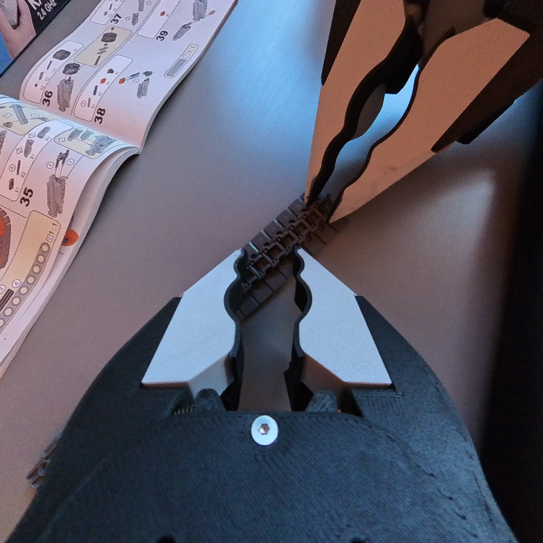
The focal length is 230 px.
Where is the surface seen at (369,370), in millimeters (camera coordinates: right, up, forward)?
(28, -29, 66)

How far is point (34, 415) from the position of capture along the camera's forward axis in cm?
14.0

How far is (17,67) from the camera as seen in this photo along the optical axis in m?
0.207

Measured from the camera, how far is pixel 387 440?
0.159ft

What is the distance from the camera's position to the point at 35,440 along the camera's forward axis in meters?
0.137

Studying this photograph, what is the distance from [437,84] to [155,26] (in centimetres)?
25.8

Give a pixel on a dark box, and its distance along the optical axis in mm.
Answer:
[20,17], 201 mm

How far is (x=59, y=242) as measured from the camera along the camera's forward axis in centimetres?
15.6

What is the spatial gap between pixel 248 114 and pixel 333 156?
0.093m

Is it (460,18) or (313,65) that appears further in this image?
(313,65)

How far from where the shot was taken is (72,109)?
0.188m

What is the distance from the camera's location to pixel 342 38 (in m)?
0.110

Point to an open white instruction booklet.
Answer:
(73, 111)

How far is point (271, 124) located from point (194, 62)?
0.311 feet

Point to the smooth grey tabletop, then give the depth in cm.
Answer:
(205, 182), 17.4 cm

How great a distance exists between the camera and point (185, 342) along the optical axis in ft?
0.246

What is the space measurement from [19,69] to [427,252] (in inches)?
14.92

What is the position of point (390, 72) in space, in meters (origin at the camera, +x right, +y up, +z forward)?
(0.060, 0.100, 0.114)

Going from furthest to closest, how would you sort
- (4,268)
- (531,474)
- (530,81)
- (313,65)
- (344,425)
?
(313,65) → (4,268) → (531,474) → (530,81) → (344,425)

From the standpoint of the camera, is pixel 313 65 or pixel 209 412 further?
pixel 313 65
